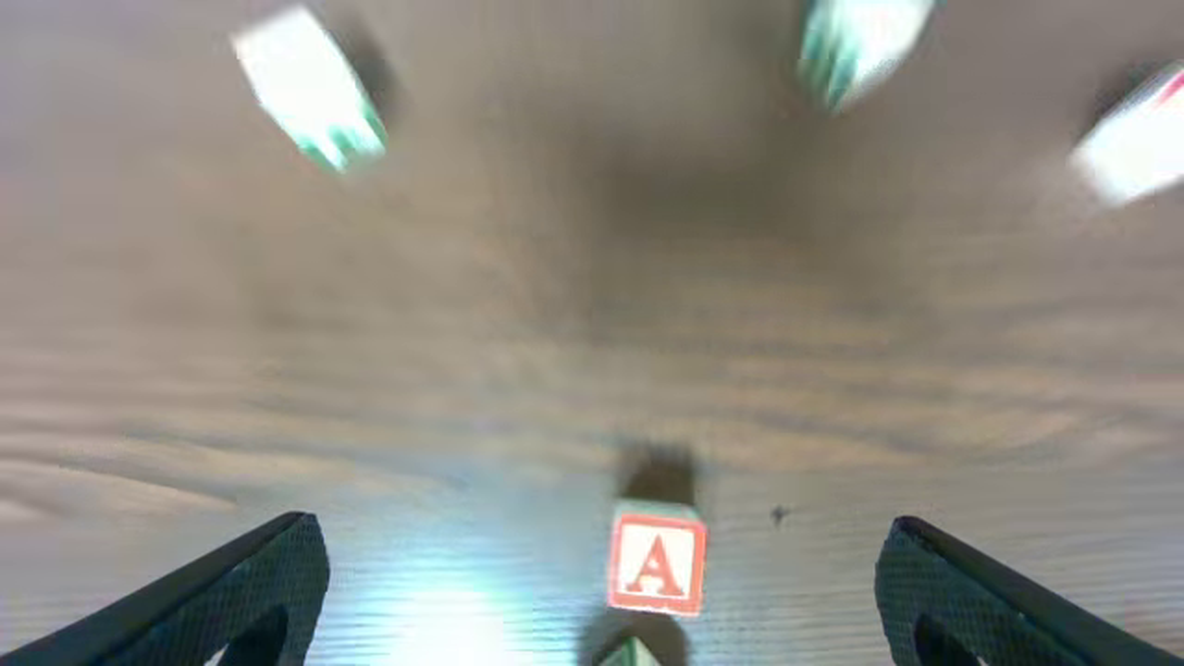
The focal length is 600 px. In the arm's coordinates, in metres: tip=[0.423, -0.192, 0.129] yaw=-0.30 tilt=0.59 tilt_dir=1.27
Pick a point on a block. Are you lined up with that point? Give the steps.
Block: pixel (659, 530)
Spot straight below the gripper: (592, 467)
Error right in the picture: about 0.022 m
Error up in the picture: about -0.017 m
Picture right, in the arm's axes = (cos(yaw), sin(yaw)) = (cos(-0.30), sin(-0.30)) = (0.955, -0.296)
Picture up, in the arm's axes = (-sin(yaw), cos(yaw)) = (0.296, 0.955)
Move = error right * picture right + error up * picture up = 0.022 * (0.955, -0.296) + (-0.017) * (0.296, 0.955) = (0.016, -0.023) m
Target = tip + move = (0.423, -0.192) + (0.016, -0.023) = (0.439, -0.215) m
Distance to move = sqrt(0.016^2 + (-0.023)^2) = 0.028 m
Lined up (within 0.02 m)? 0.028 >= 0.02, so no
